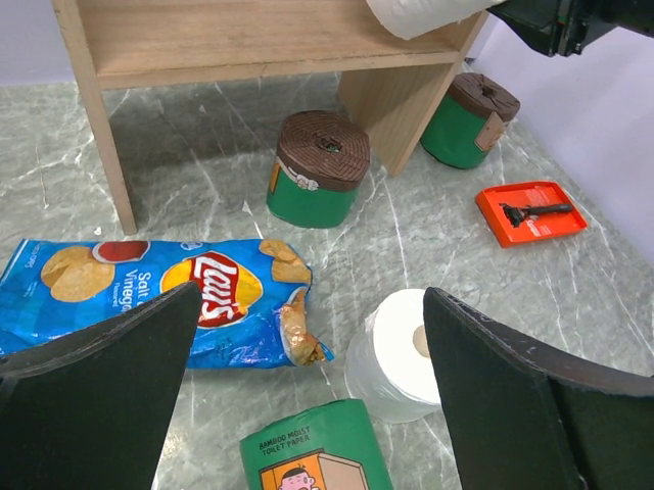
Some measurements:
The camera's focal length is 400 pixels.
Which of the white paper towel roll located at (407,19) or the green roll located at (323,448) survives longer if the picture is cropped downward from its top?
The green roll.
Using screen coordinates where y increases downward, is the dy needed to move a cursor from the green roll located at (323,448) to the white paper towel roll located at (407,19) positive or negative?
Negative.
